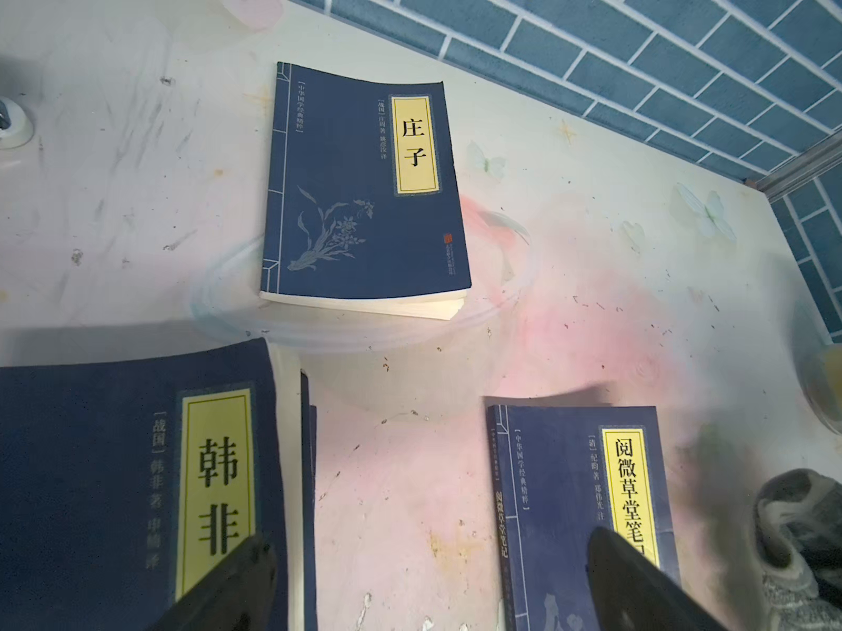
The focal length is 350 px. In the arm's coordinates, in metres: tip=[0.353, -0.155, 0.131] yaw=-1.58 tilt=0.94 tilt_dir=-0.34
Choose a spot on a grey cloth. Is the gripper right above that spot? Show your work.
Grey cloth: at (811, 516)
Going straight down, the gripper lands at: (343, 515)
Gap right in the image ~ 0.340 m
Gap up in the image ~ -0.004 m
Image right, in the arm's axes = (cos(yaw), sin(yaw)) = (cos(-1.58), sin(-1.58)) = (-0.009, -1.000)
Image up, in the arm's axes = (-sin(yaw), cos(yaw)) = (1.000, -0.009)
Move = gap right * image right + gap up * image up = 0.340 * (-0.009, -1.000) + (-0.004) * (1.000, -0.009) = (-0.007, -0.340) m
Target = tip + move = (0.353, -0.155) + (-0.007, -0.340) = (0.346, -0.495) m
Length of the move = sqrt((-0.007)**2 + (-0.340)**2) = 0.340 m
Lined up (within 0.02 m)? 0.340 >= 0.02, so no
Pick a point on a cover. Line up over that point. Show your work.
Cover: at (110, 469)
Going straight down, the gripper lands at: (343, 515)
Gap right in the image ~ -0.092 m
Gap up in the image ~ 0.017 m
Image right, in the arm's axes = (cos(yaw), sin(yaw)) = (cos(-1.58), sin(-1.58)) = (-0.009, -1.000)
Image up, in the arm's axes = (-sin(yaw), cos(yaw)) = (1.000, -0.009)
Move = gap right * image right + gap up * image up = -0.092 * (-0.009, -1.000) + 0.017 * (1.000, -0.009) = (0.018, 0.092) m
Target = tip + move = (0.353, -0.155) + (0.018, 0.092) = (0.371, -0.063) m
Length of the move = sqrt(0.018**2 + 0.092**2) = 0.094 m
Already lined up (within 0.02 m)? 0.094 >= 0.02, so no
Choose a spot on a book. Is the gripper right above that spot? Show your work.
Book: at (366, 237)
Going straight down, the gripper lands at: (343, 515)
Gap right in the image ~ -0.003 m
Gap up in the image ~ 0.158 m
Image right, in the arm's axes = (cos(yaw), sin(yaw)) = (cos(-1.58), sin(-1.58)) = (-0.009, -1.000)
Image up, in the arm's axes = (-sin(yaw), cos(yaw)) = (1.000, -0.009)
Move = gap right * image right + gap up * image up = -0.003 * (-0.009, -1.000) + 0.158 * (1.000, -0.009) = (0.158, 0.002) m
Target = tip + move = (0.353, -0.155) + (0.158, 0.002) = (0.511, -0.153) m
Length of the move = sqrt(0.158**2 + 0.002**2) = 0.158 m
Lined up (within 0.02 m)? 0.158 >= 0.02, so no
